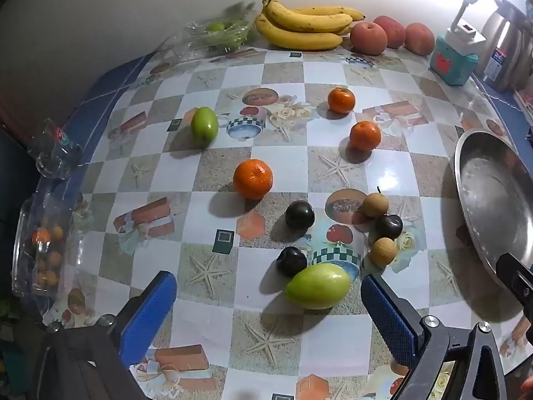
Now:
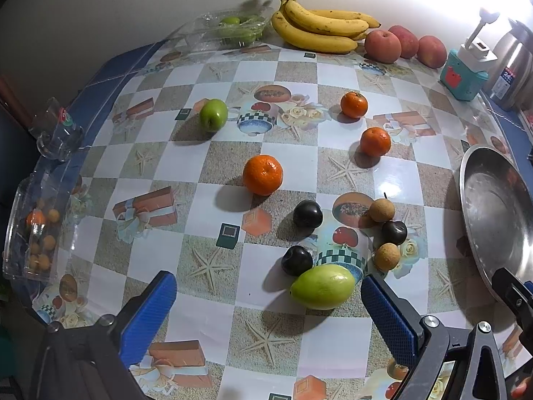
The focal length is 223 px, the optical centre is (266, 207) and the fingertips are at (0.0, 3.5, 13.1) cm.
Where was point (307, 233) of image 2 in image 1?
[301, 233]
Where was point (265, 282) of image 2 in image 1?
[261, 284]
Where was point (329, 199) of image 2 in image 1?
[321, 197]
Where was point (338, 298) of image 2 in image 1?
[334, 297]
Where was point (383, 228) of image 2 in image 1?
[378, 222]
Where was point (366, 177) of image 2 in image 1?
[358, 172]
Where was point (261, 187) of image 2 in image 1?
[252, 191]
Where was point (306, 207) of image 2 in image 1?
[298, 207]
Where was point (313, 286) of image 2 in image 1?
[309, 286]
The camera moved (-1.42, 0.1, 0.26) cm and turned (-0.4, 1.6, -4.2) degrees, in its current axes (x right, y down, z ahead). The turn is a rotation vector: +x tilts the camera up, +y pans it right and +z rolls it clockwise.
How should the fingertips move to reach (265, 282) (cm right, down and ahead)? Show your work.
Match in image 1: (261, 284)
Lens distortion: small
Corrected for the turn = (261, 284) rotated by (0.4, -1.6, 4.2) degrees = (249, 282)
Shift in x = 249 - 265 = -16 px
Pixels from centre = 249 - 266 = -17 px
Depth = (focal length · move right - pixels from centre · move ahead) / shift = (223 · (-1.42) - (-17) · 0.26) / (-16) = (-316.66 - (-4.42)) / (-16) = -312.24 / (-16) = 19.5 cm
Right of the camera ≈ -0.1 cm
Down from the camera ≈ 6.9 cm
From the fingertips = (right, down, depth) - fingertips = (-0.1, 6.9, 19.5) - (0.0, 3.5, 13.1) = (-0.1, 3.4, 6.4) cm
Between the fingers? no
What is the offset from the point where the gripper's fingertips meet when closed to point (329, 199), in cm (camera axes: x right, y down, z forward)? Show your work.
Match in image 1: (321, 197)
Lens distortion: small
Corrected for the turn = (321, 197) rotated by (0.4, -1.6, 4.2) degrees = (315, 199)
Shift in x = 315 - 329 = -14 px
Pixels from centre = 315 - 266 = 49 px
Depth = (focal length · move right - pixels from centre · move ahead) / shift = (223 · (-1.42) - 49 · 0.26) / (-14) = (-316.66 - 12.74) / (-14) = -329.4 / (-14) = 23.5 cm
Right of the camera = (x - centre x) · depth / focal length = (329 - 266) · 23.5 / 223 = 6.6 cm
Down from the camera = (y - centre y) · depth / focal length = (199 - 207) · 23.5 / 223 = -0.8 cm
From the fingertips = (right, down, depth) - fingertips = (6.6, -0.8, 23.5) - (0.0, 3.5, 13.1) = (6.6, -4.3, 10.4) cm
Between the fingers? no
